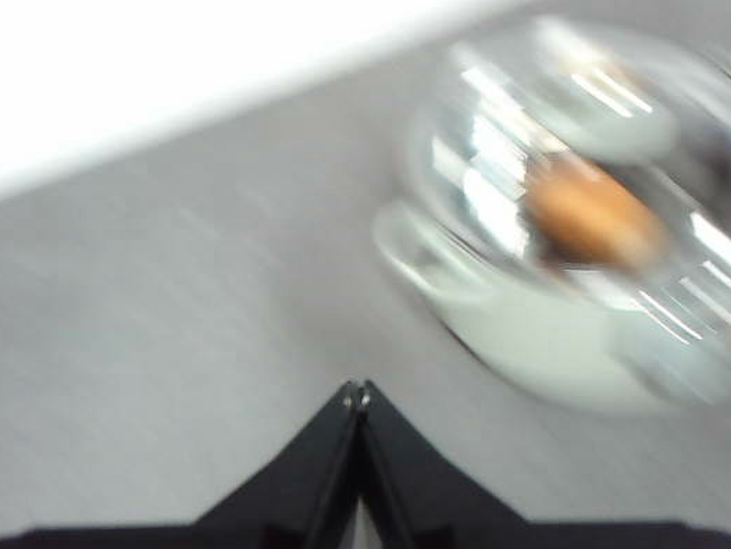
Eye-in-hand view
The camera is separated from the lid located at <582, 175> by 47 cm.
The spot at pixel <331, 132> is at a depth of 69 cm.
The camera is separated from the spot at pixel <13, 243> by 67 cm.
Of the spot at pixel <106, 206> and the spot at pixel <310, 533>, the more remote from the camera is the spot at pixel <106, 206>.
Taking depth into account, the lid located at <582, 175> and the spot at pixel <106, 206> are 49 cm apart.
